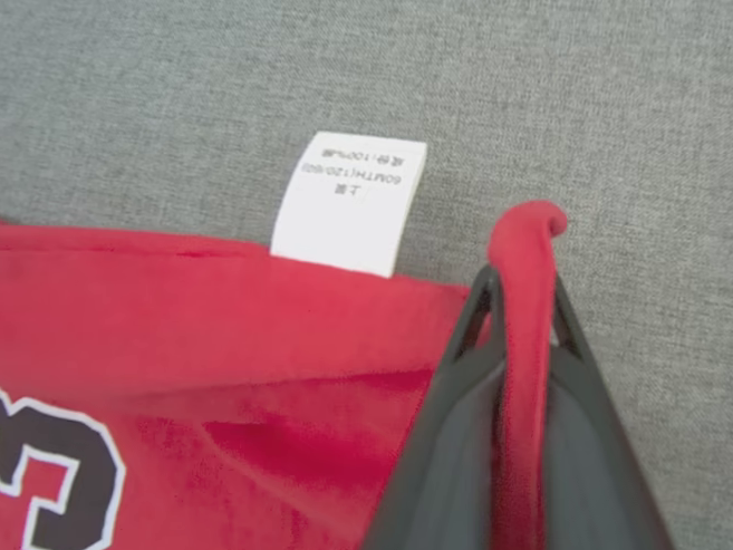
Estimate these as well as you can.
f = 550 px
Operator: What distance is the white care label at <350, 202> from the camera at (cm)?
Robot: Roughly 11.6 cm from the viewpoint.
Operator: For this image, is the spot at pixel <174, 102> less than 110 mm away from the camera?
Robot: No
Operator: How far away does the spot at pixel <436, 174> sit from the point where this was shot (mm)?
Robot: That's 163 mm.
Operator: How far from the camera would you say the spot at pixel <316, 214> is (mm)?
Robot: I'd estimate 118 mm.
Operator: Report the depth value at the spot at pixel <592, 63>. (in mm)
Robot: The depth is 153 mm.
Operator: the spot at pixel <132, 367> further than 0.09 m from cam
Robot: Yes
